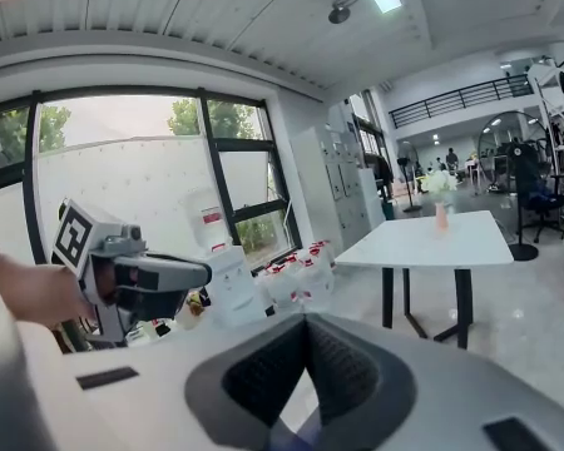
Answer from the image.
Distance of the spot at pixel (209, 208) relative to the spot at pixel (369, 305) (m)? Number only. 1.545
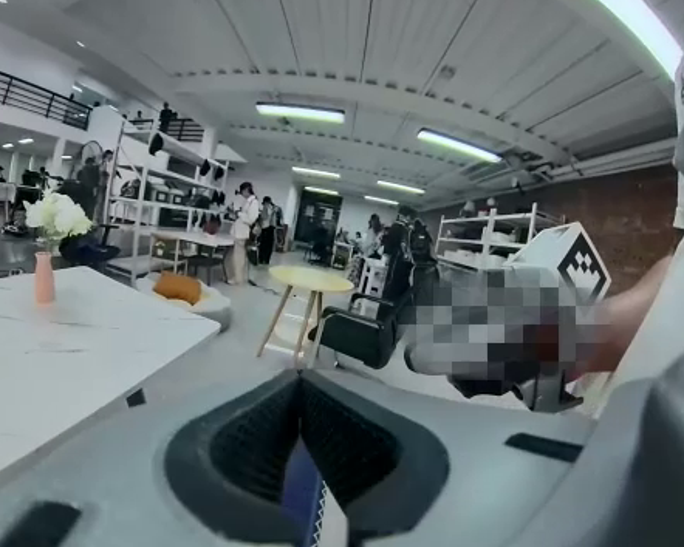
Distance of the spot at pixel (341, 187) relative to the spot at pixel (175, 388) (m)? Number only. 4.508
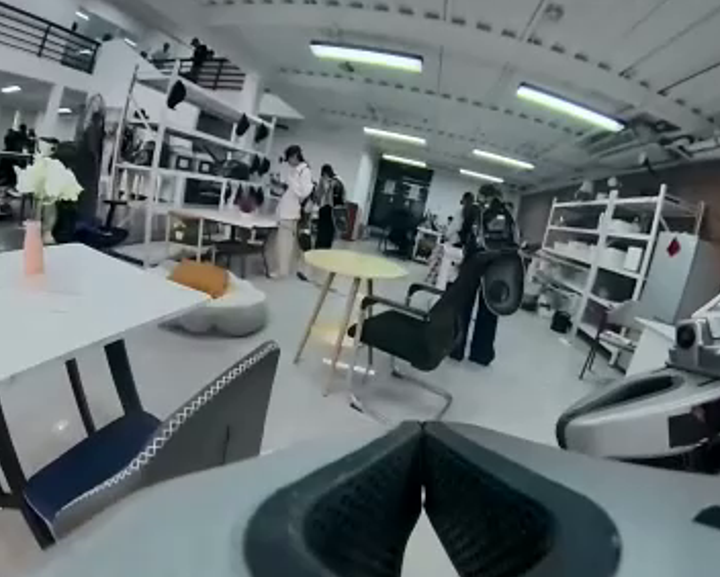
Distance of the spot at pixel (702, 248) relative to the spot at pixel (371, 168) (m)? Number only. 4.481
